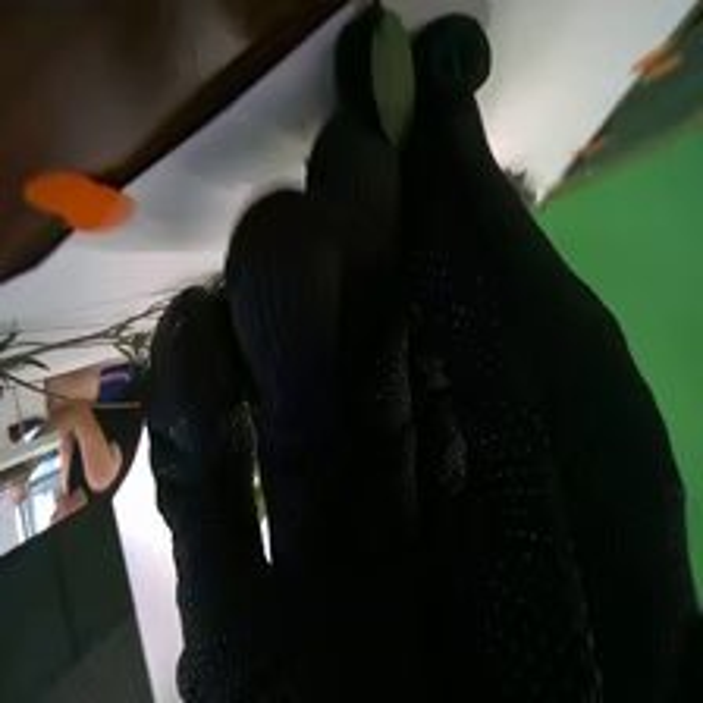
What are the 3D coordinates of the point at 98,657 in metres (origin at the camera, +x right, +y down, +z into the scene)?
(-0.500, 0.339, 0.687)

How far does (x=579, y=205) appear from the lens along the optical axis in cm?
47.7

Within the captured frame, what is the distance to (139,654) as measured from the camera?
74.7 cm

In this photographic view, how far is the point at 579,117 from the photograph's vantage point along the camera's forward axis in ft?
0.62

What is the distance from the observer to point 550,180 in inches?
12.22

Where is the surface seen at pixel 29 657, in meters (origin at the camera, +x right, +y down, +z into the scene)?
(-0.561, 0.299, 0.610)

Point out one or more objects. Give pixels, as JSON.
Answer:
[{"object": "slim green leaf", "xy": [393, 76]}]

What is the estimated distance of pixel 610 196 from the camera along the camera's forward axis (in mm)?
467

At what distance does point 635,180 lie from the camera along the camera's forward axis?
459 mm

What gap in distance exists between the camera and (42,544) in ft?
2.10

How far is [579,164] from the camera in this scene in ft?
0.99
